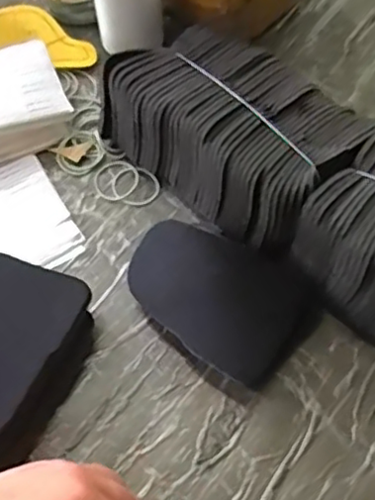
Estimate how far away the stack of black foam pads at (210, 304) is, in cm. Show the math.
Endpoints: (139, 244), (300, 339)
Physical size ≈ 14.7 cm
Size in the image = √((300 - 139)² + (339 - 244)²) = 187 px
Focal length ≈ 630 px
Depth = focal length × physical size / size in the image = 630 × 14.7 / 187 = 49.5 cm
